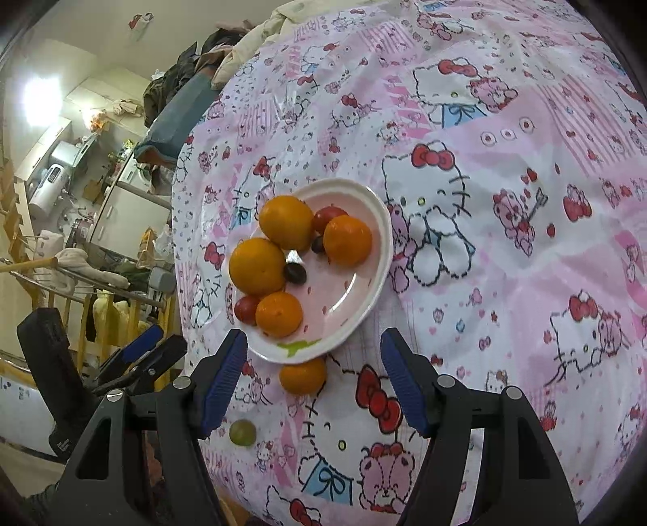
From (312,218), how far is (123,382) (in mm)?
228

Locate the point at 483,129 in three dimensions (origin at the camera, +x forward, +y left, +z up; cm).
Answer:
(16.0, -15.4, 12.7)

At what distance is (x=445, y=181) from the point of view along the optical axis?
6.91 inches

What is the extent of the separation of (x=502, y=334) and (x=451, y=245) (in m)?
0.075

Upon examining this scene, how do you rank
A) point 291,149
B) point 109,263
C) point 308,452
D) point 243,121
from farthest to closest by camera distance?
point 109,263 > point 243,121 > point 291,149 > point 308,452

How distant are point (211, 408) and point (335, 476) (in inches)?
6.26

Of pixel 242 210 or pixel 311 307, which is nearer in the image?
pixel 311 307

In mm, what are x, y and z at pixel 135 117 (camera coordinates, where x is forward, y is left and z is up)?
(2004, 2143, 1833)

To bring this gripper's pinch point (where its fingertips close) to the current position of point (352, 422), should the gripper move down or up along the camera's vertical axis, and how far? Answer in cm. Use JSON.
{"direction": "down", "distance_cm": 8.8}

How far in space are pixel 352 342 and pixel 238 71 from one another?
2.377 ft

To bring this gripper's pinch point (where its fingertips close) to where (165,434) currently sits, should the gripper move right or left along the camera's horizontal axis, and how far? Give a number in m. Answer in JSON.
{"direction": "left", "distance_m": 0.043}

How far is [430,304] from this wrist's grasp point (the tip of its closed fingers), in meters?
0.089

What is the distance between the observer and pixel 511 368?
10.9cm

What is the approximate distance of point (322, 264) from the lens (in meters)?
0.255

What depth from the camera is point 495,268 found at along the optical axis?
5.62 inches

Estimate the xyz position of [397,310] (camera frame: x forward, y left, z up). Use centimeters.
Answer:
(17.9, -6.3, -3.1)

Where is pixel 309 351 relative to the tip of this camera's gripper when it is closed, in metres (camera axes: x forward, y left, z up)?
(0.063, 0.004, -0.028)

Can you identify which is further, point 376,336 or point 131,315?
point 131,315

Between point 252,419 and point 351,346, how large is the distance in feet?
0.485

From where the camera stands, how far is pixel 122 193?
76.91 inches

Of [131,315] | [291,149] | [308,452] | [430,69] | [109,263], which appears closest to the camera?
[308,452]

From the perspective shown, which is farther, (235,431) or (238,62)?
(238,62)

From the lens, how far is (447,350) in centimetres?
14.2

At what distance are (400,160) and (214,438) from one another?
1.294 feet

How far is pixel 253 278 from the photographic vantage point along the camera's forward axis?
249 millimetres

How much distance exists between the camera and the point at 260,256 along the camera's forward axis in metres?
0.248

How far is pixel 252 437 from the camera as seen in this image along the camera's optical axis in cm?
22.1
